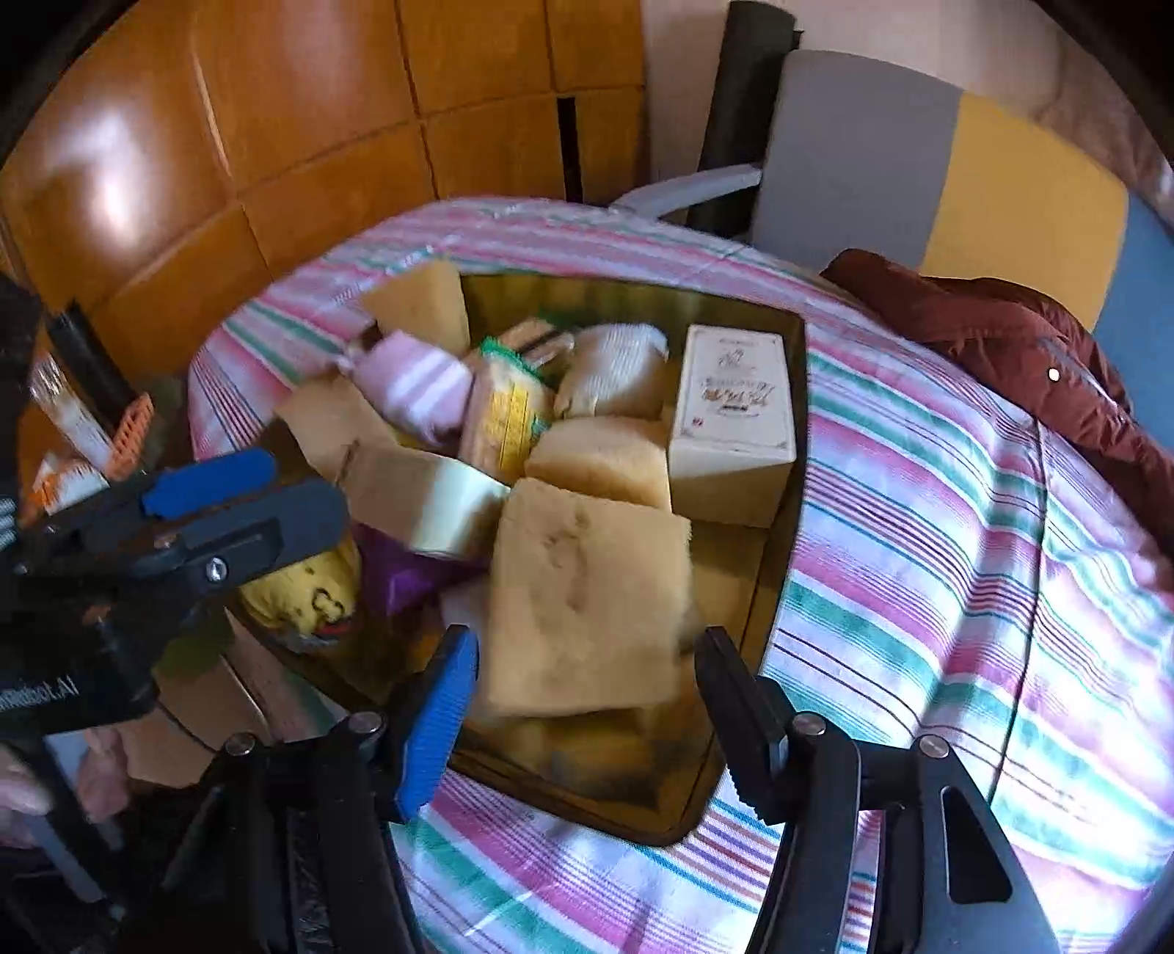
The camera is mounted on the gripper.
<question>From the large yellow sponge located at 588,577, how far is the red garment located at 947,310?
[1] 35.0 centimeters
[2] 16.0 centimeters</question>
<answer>1</answer>
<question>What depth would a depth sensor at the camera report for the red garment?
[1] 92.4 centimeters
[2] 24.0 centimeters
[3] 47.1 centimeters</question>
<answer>2</answer>
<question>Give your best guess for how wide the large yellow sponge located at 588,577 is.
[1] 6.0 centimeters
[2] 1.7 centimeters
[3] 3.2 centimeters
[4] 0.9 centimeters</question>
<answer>1</answer>
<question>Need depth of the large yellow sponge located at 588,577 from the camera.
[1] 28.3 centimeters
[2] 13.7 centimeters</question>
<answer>2</answer>
